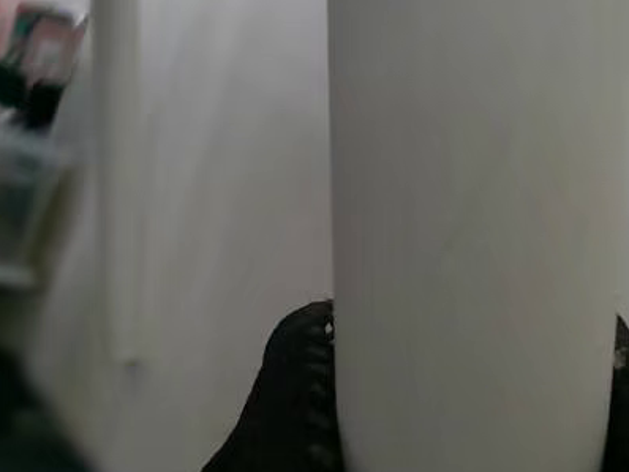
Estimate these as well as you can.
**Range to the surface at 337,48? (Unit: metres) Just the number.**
0.062

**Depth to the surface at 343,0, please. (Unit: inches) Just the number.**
2.4

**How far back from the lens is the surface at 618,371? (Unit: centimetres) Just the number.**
6.4

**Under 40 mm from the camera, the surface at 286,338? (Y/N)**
N

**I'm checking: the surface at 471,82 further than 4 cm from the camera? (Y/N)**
Y

